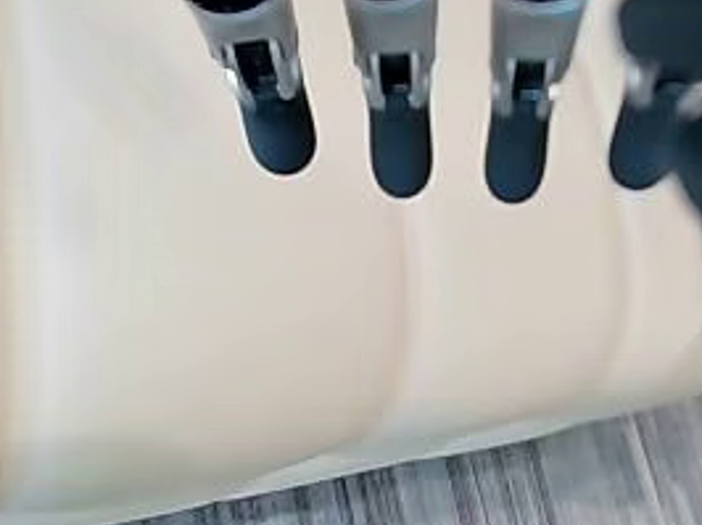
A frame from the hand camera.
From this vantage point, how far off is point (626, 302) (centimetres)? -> Somewhere near 52.6 cm.
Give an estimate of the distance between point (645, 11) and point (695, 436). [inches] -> Somewhere around 47.3 in.
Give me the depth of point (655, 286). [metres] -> Approximately 0.542 m.
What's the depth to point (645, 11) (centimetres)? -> Somewhere near 5.9 cm.
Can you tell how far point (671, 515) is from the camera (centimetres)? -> 104.1 cm.
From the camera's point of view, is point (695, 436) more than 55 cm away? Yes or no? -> yes
